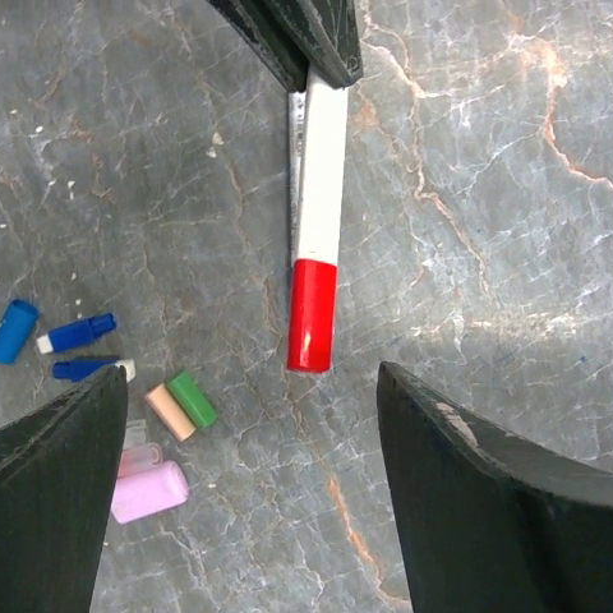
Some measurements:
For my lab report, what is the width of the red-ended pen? 1.2 centimetres
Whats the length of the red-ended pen 8.2 centimetres
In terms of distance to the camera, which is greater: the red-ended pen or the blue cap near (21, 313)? the blue cap
